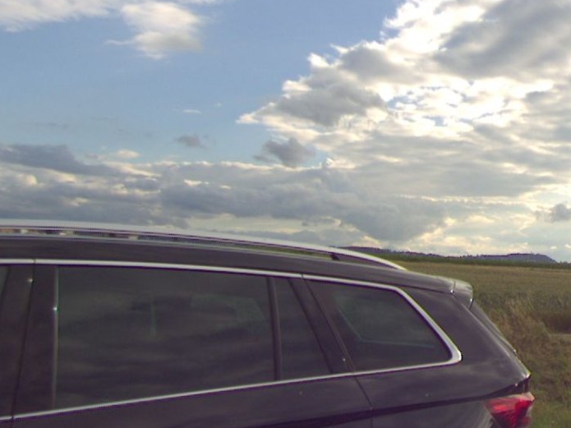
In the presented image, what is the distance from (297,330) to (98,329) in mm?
627

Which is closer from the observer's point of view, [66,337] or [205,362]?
[66,337]

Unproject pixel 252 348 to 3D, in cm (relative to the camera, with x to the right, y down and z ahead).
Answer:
(-11, 44, 281)

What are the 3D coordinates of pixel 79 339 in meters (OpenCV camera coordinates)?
(-0.57, 0.35, 2.48)

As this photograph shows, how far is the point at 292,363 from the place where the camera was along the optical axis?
2.72 meters

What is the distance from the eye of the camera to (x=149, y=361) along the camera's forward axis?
100 inches

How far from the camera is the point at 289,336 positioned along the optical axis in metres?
2.66

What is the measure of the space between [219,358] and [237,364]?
0.22 feet

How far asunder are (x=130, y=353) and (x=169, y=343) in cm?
16

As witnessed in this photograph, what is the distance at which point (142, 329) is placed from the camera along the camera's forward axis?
8.41 feet

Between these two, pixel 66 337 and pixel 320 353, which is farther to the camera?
pixel 320 353

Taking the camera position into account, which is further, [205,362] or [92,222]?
[205,362]

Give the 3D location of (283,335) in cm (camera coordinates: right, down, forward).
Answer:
(0, 38, 270)

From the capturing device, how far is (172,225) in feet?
9.27

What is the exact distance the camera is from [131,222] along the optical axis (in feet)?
9.00

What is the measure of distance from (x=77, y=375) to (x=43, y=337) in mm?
209

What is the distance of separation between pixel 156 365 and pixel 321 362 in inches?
21.6

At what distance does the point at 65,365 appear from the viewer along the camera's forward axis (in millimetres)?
2284

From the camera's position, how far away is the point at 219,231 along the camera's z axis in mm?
2893

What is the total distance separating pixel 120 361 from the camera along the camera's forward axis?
8.10 feet

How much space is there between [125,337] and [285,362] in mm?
494
